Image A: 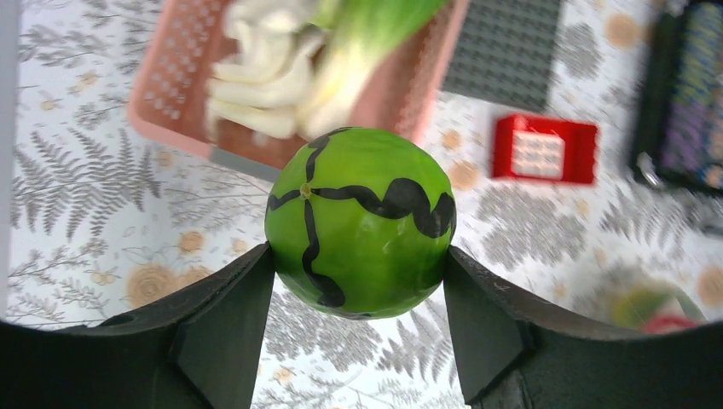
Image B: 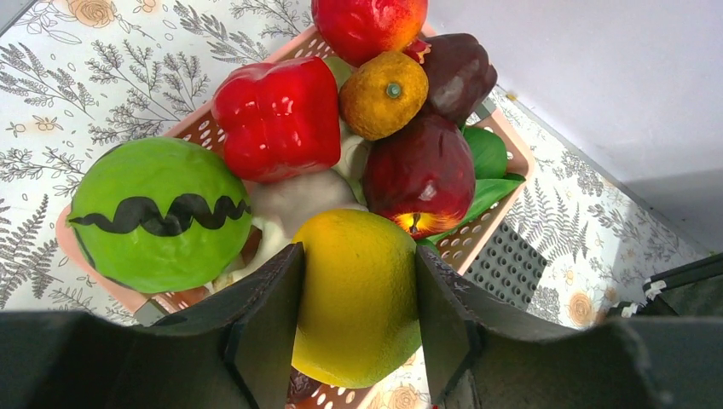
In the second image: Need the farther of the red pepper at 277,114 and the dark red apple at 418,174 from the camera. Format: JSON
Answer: {"estimate": "dark red apple"}
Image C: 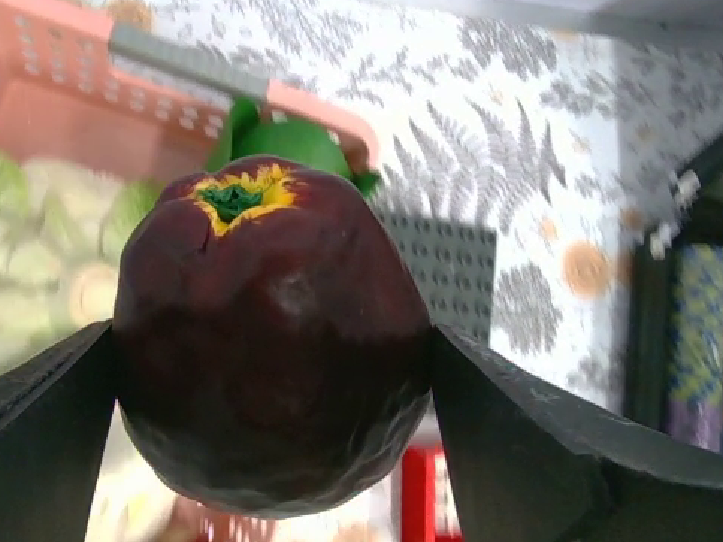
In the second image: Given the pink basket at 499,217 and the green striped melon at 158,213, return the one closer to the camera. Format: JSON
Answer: {"estimate": "green striped melon"}
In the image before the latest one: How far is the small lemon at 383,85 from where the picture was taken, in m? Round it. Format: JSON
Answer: {"estimate_m": 0.20}
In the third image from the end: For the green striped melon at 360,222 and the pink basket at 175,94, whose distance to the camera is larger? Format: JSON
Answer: {"estimate": "pink basket"}
